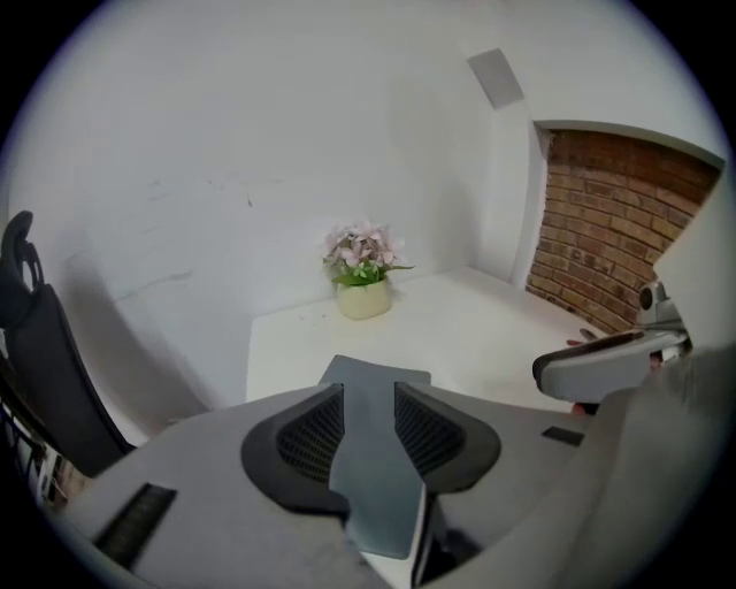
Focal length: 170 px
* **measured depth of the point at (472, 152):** 18.9 in
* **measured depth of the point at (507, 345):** 11.3 in
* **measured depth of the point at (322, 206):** 14.4 in
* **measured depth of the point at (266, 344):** 12.1 in
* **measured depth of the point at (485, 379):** 9.1 in
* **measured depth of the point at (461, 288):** 20.5 in
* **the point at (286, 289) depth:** 15.9 in
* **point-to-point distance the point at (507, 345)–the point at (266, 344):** 19.0 in
